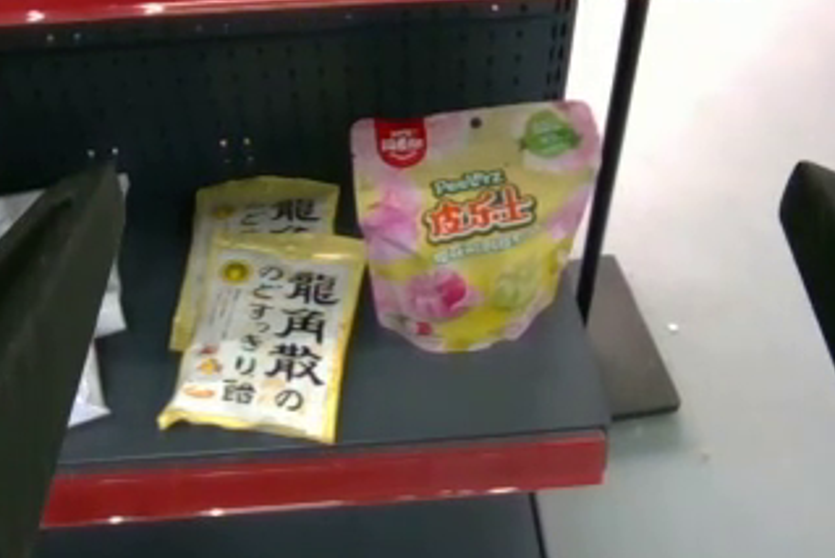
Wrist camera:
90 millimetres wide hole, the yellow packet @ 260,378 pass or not No
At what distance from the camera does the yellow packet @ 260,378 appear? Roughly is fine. Around 0.65 metres.
